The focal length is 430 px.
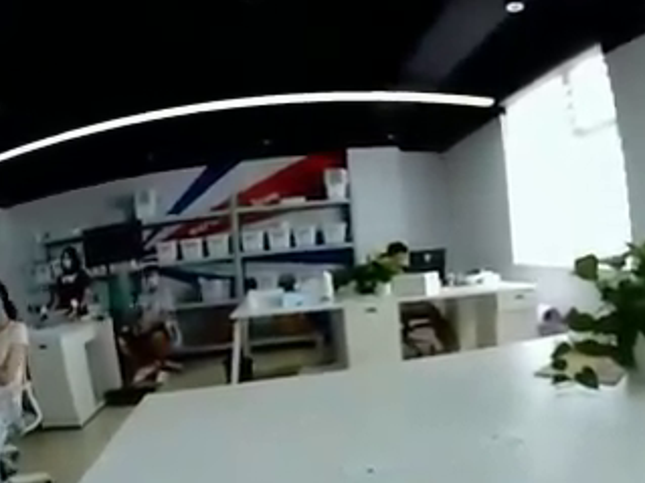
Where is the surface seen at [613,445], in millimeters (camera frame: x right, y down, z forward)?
(444, 295, 483)

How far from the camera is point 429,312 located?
442.4cm

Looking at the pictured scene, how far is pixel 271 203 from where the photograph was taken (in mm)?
5567

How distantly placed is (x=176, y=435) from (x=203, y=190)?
5048 mm

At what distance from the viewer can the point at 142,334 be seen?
4470 millimetres

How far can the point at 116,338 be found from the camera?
13.664 feet

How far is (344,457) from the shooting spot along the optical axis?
604mm

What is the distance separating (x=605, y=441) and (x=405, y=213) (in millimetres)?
5403

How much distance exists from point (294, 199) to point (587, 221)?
359.5 cm

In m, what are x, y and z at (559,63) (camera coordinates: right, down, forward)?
(2.389, -2.019, 3.758)

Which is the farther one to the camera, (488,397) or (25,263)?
(25,263)

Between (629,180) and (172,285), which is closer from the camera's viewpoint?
(629,180)

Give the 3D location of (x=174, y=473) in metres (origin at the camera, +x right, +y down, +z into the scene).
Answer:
(-0.247, 0.355, 0.578)

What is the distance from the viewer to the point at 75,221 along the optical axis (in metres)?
5.135

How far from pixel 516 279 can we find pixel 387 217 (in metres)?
1.974

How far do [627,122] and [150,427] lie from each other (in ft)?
12.662

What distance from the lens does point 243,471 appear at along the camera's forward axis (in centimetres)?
57.9

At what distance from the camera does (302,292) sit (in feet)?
12.453

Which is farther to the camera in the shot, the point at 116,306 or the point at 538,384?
the point at 116,306

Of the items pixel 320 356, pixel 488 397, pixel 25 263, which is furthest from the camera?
pixel 25 263

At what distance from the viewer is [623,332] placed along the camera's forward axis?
0.701m

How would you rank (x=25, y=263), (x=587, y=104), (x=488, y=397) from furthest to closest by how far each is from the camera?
(x=25, y=263) → (x=587, y=104) → (x=488, y=397)

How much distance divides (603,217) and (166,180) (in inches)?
200.91
